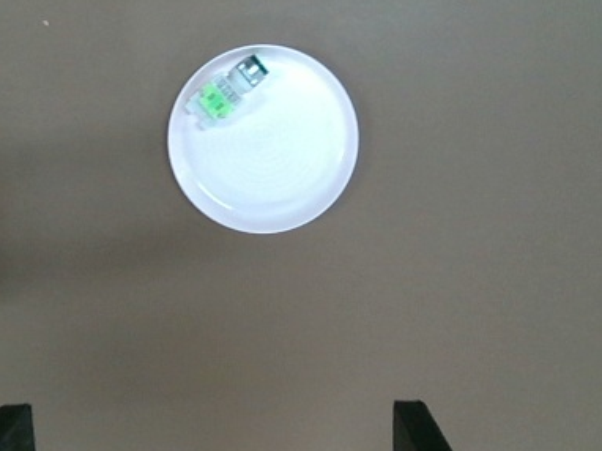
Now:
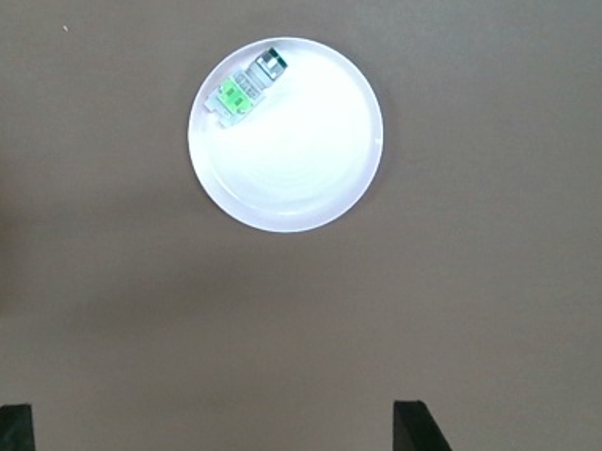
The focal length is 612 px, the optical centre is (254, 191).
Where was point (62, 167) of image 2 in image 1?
[39, 162]
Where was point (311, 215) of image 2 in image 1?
[287, 216]
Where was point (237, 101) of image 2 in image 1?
[218, 106]
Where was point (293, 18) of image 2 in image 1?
[275, 25]
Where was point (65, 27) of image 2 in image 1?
[45, 21]
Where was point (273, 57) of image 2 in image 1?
[254, 64]
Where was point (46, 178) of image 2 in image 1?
[23, 172]
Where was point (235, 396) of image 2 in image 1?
[206, 386]
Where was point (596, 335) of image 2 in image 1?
[545, 334]
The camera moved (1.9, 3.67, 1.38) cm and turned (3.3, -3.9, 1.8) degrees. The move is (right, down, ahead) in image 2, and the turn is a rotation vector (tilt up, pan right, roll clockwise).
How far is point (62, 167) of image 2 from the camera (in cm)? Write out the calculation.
Match in image 1: (39, 162)
Lens distortion: small
With the camera's turn undone = (39, 162) rotated by (-3.3, 3.9, -1.8) degrees = (85, 203)
Disparity in y = 203 − 167 = 36 px
Pixels from centre = 203 − 191 = 12 px
Depth = (focal length × move down − pixels from centre × move ahead) / disparity = (612 × 3.67 − 12 × 1.38) / 36 = (2246.04 − 16.56) / 36 = 2229.48 / 36 = 61.9 cm
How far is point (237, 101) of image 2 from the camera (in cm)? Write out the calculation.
Match in image 1: (218, 106)
Lens distortion: small
With the camera's turn undone = (218, 106) rotated by (-3.3, 3.9, -1.8) degrees = (258, 142)
Disparity in y = 142 − 101 = 41 px
Pixels from centre = 142 − 191 = -49 px
Depth = (focal length × move down − pixels from centre × move ahead) / disparity = (612 × 3.67 − (-49) × 1.38) / 41 = (2246.04 − (-67.62)) / 41 = 2313.66 / 41 = 56.4 cm
